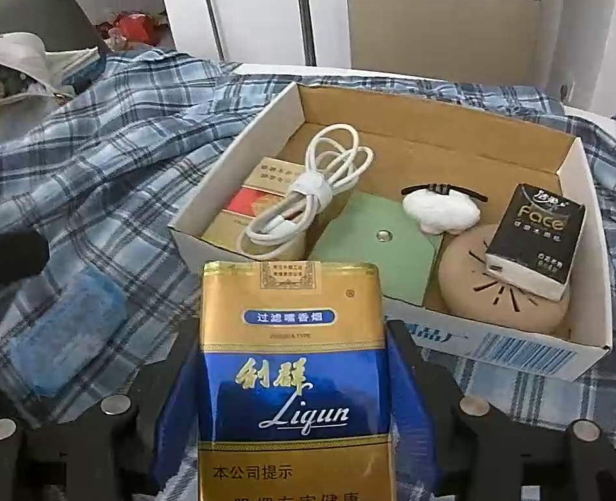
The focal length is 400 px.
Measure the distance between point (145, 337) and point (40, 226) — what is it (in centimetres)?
14.3

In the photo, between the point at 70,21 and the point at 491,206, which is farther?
the point at 70,21

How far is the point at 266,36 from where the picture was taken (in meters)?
1.553

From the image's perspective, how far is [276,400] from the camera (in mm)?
100

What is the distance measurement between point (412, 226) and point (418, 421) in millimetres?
183

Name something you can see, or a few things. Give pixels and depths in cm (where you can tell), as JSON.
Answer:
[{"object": "plaid cloth", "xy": [135, 168], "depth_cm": 30.4}, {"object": "green pouch", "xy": [373, 250], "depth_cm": 23.9}, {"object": "coiled white cable", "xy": [311, 197]}, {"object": "cigarette pack", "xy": [295, 409], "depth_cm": 9.9}, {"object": "black tissue pack", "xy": [536, 240], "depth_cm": 19.2}, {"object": "round tan disc", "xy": [500, 305], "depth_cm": 19.4}]

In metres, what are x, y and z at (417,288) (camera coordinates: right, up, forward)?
(0.061, -0.022, 0.219)

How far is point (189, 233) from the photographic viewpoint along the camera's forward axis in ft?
0.739

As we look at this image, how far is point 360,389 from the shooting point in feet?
0.337

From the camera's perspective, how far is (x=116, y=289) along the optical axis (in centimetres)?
21.6

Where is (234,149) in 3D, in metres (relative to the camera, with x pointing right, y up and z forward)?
(-0.049, 0.068, 0.261)

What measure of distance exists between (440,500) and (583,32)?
145.4cm

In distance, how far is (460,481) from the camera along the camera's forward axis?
63 mm

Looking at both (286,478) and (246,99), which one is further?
(246,99)

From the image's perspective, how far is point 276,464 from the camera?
93mm

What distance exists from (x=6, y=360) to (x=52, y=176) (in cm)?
17.7

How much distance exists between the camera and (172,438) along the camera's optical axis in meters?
0.076
